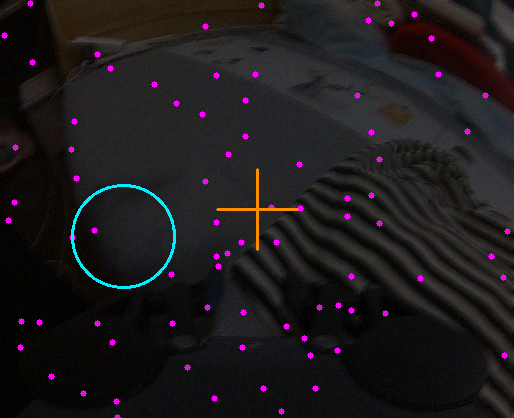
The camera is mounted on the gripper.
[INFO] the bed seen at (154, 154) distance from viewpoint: 10.5 inches.
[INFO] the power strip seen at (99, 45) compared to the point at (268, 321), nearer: The point at (268, 321).
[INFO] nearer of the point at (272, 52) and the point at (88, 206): The point at (88, 206).
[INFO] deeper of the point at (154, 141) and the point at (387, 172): The point at (154, 141).
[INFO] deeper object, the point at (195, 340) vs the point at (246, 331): The point at (246, 331).
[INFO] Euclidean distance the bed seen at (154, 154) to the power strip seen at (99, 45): 28.5 inches.
